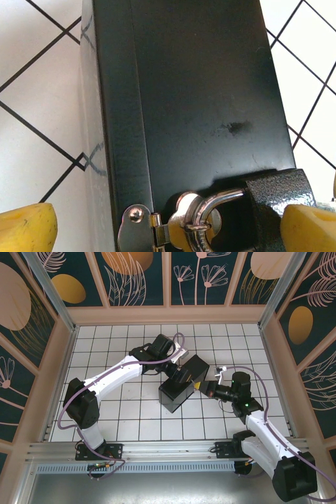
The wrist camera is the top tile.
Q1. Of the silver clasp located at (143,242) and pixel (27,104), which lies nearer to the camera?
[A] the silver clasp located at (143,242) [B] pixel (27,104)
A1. A

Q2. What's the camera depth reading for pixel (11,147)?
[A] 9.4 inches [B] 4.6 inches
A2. A

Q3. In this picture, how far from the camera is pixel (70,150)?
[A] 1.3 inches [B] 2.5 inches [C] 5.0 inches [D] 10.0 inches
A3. D

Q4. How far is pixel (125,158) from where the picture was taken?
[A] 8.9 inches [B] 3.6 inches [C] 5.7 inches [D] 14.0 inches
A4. B

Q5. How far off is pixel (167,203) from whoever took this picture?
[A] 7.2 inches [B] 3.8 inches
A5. B

